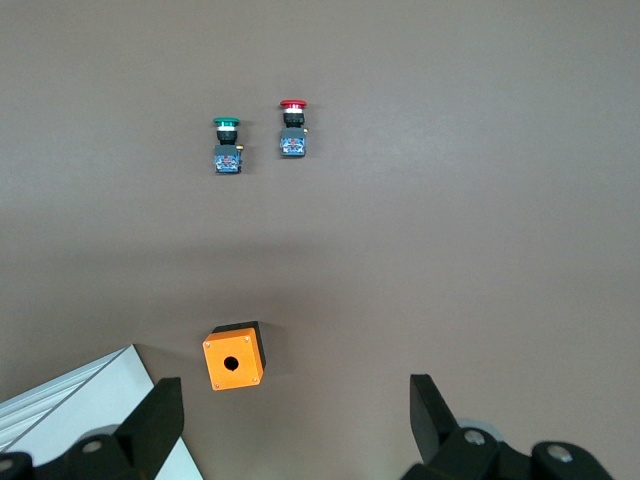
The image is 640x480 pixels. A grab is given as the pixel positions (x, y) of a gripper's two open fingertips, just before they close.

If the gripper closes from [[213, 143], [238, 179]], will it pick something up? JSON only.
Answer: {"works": true}

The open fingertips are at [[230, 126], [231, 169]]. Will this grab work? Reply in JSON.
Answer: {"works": false, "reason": "too_narrow"}

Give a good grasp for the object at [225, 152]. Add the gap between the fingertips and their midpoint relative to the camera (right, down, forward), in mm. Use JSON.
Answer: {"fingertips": [[212, 145], [250, 146]], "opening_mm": 57, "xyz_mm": [-136, -144, 581]}

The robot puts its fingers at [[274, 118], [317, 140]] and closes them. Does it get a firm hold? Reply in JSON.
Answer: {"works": true}

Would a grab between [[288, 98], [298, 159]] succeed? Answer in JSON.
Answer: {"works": true}

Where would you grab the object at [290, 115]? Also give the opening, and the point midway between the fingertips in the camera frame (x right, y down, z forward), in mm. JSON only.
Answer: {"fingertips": [[276, 129], [314, 129]], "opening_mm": 56, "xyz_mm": [-40, -167, 576]}

